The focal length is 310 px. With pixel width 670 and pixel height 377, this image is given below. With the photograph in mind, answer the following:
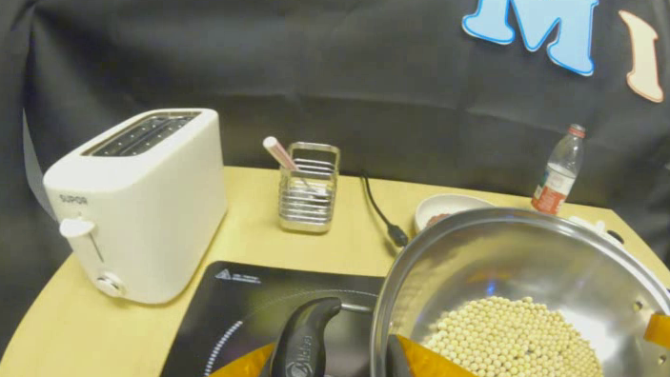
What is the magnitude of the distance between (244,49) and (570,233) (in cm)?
53.5

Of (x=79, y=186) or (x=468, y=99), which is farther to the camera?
(x=468, y=99)

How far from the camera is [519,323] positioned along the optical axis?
0.621ft

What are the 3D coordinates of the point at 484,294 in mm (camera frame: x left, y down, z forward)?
(-125, 98, 217)

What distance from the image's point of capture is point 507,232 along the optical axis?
0.22 meters

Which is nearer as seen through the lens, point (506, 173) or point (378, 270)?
point (378, 270)

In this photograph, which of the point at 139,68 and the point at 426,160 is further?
the point at 426,160

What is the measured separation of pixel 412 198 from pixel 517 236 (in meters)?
0.33

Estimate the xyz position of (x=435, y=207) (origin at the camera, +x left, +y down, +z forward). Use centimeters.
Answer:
(-16.8, 3.3, 49.0)

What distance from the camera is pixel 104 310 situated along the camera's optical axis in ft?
0.79

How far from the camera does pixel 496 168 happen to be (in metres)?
0.60

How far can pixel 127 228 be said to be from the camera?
0.21 meters

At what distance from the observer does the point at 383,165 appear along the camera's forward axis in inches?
23.22

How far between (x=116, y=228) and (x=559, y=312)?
40.1 centimetres

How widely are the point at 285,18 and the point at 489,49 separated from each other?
37.6 cm

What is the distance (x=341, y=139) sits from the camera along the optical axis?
558 millimetres

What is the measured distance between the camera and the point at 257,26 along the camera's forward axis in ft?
1.41

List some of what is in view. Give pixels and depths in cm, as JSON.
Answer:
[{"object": "toaster", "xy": [140, 198], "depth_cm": 21.5}, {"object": "induction cooktop", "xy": [255, 310], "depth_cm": 22.9}, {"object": "pot", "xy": [532, 282], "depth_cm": 21.8}, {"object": "black cooktop", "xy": [216, 310], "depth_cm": 22.3}]
